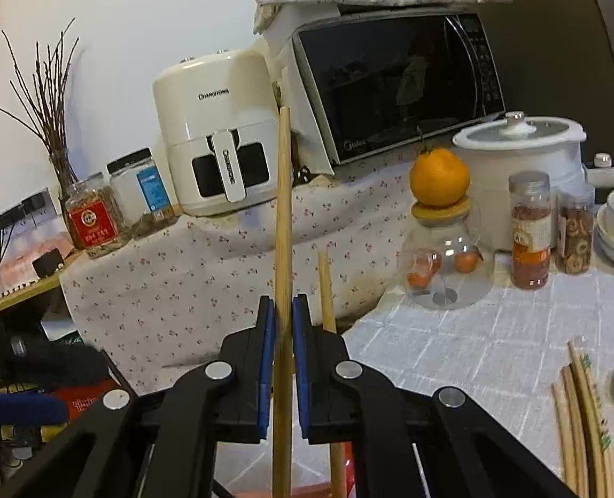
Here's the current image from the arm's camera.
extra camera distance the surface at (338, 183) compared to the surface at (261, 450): 12.4 inches
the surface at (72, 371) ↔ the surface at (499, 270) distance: 19.9 inches
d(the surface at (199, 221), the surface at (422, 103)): 18.6 inches
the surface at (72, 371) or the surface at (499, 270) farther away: The surface at (499, 270)
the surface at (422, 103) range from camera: 21.7 inches
